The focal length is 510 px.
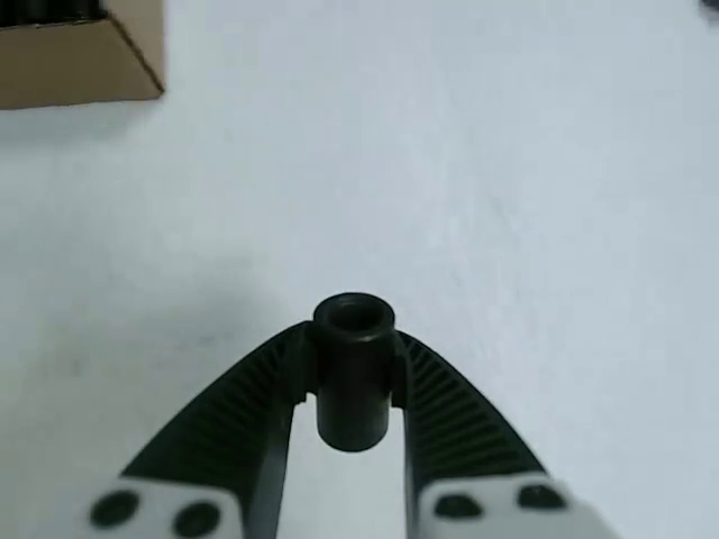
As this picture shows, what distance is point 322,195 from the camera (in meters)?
0.23

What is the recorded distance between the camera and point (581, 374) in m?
0.21

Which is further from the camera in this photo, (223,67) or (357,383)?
(223,67)

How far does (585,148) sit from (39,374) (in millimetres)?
255

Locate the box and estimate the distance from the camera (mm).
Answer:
(67, 63), 206 mm

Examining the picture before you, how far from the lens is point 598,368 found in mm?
209

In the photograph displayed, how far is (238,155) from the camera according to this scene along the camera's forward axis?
0.768 ft

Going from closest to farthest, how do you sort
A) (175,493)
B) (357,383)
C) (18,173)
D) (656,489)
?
(175,493) → (357,383) → (656,489) → (18,173)

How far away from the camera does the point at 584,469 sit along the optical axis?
199 millimetres

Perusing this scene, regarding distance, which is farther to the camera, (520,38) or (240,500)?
(520,38)

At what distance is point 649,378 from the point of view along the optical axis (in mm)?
208

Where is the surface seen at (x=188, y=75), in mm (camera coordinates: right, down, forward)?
(-88, -93, 245)

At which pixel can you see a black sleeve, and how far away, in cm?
(354, 319), 13.6 cm

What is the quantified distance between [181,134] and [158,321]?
88mm

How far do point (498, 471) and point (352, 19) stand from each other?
9.15 inches

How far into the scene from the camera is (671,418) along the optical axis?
204mm

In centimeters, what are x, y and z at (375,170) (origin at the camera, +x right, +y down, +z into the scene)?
(0.3, -4.6, 23.2)

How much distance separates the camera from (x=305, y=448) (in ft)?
0.66

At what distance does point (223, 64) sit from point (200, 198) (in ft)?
0.23
